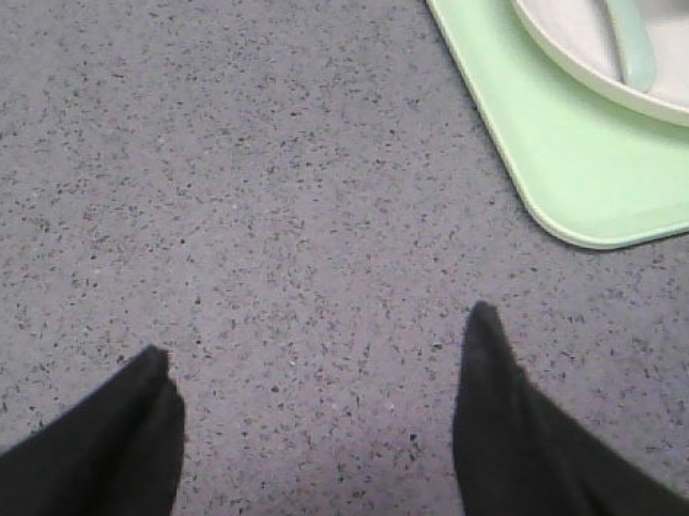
lens-to-pixel 15,177 distance: 35.3 centimeters
pixel 320,478 observed depth: 28.6 centimeters
nearer of pixel 428,89 and pixel 521,464: pixel 521,464
